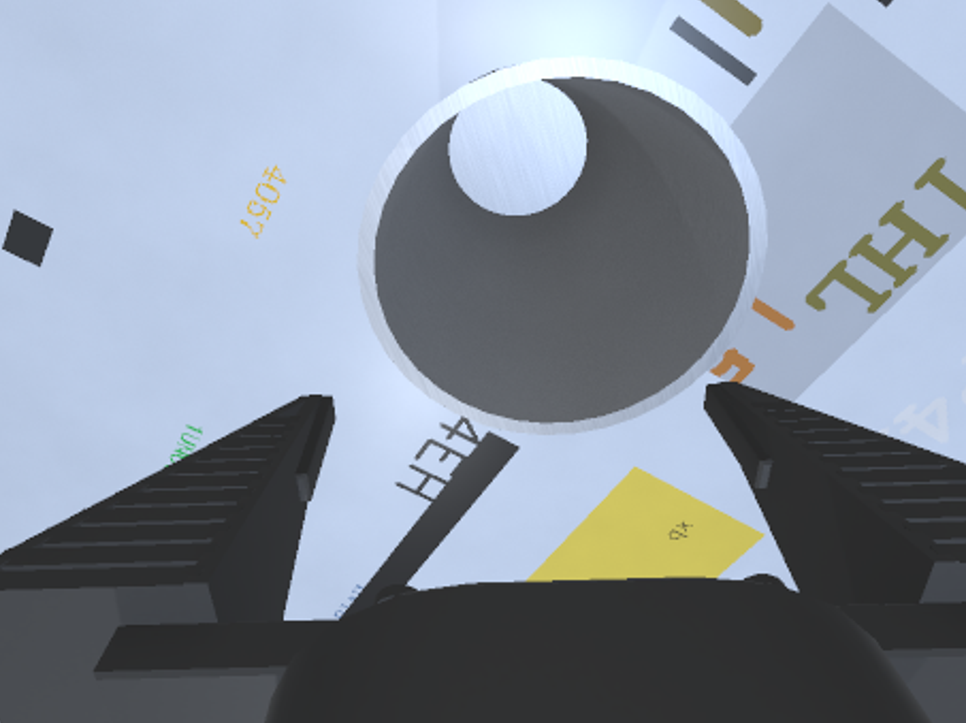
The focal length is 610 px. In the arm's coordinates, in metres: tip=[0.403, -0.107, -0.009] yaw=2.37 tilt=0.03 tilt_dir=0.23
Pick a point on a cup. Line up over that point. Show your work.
Cup: at (561, 246)
Going straight down, the gripper lands at: (500, 263)
Error right in the picture ≈ 0.018 m
Error up in the picture ≈ 0.003 m
Picture right, in the arm's axes = (cos(yaw), sin(yaw)) = (cos(2.37), sin(2.37)) = (-0.717, 0.697)
Picture up, in the arm's axes = (-sin(yaw), cos(yaw)) = (-0.697, -0.717)
Move = error right * picture right + error up * picture up = 0.018 * (-0.717, 0.697) + 0.003 * (-0.697, -0.717) = (-0.015, 0.010) m
Goal = tip + move = (0.403, -0.107) + (-0.015, 0.010) = (0.388, -0.097) m
Length of the move = sqrt((-0.015)^2 + 0.010^2) = 0.018 m
Lined up to begin with (within 0.02 m)? 0.018 < 0.02, so yes
